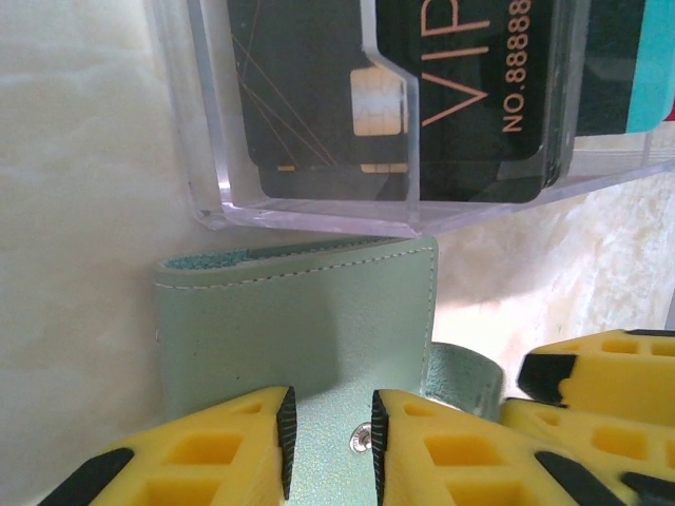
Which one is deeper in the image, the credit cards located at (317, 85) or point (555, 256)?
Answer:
Point (555, 256).
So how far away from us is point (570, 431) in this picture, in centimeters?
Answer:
9.6 cm.
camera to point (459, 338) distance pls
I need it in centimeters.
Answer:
17.1 cm.
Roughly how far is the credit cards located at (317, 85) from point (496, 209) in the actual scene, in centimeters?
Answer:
3.8 cm.
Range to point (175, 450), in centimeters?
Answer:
6.7 cm.
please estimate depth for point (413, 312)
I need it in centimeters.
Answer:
10.9 cm.
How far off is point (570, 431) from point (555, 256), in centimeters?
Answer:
14.0 cm.
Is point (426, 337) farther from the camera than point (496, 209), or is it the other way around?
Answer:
Point (426, 337).
